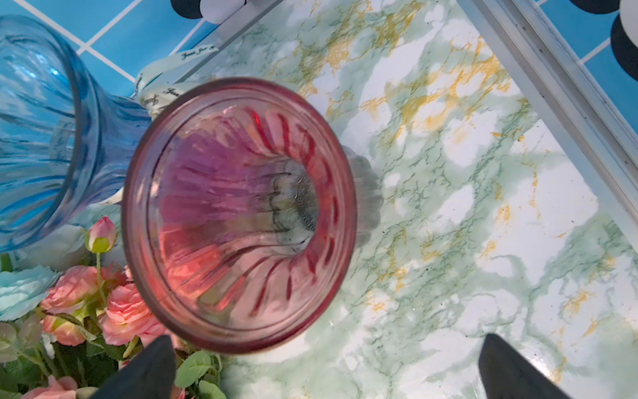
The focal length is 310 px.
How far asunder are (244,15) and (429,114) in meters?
0.241

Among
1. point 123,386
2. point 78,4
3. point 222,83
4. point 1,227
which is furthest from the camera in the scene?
point 78,4

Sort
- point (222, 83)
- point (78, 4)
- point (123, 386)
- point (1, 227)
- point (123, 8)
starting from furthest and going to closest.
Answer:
point (123, 8) → point (78, 4) → point (1, 227) → point (222, 83) → point (123, 386)

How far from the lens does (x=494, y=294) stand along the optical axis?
0.303 m

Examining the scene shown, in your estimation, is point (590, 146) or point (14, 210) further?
point (590, 146)

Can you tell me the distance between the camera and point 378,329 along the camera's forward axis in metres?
0.324

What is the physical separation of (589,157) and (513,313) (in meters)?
0.154

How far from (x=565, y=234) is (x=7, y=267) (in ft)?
1.816

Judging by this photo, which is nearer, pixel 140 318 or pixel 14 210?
pixel 14 210

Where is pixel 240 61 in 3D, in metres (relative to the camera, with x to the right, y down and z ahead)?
(-0.090, -0.151, 0.353)

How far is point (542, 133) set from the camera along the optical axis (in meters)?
0.294

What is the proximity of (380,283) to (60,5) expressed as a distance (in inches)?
15.46

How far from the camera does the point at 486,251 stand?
0.304m

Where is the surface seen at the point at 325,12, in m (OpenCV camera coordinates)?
(0.008, -0.194, 0.332)

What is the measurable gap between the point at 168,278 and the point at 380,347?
252 millimetres

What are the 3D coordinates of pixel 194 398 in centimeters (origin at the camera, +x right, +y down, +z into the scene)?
(-12.1, 17.9, 32.0)

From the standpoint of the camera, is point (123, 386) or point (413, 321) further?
point (413, 321)

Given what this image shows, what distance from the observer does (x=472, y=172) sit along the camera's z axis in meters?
0.305

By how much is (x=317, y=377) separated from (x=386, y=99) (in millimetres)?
278

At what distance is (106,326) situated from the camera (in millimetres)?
319

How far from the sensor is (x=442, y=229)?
0.311 m

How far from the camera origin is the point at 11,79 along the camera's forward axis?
0.500ft

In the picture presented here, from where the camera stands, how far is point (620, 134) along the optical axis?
30.6cm
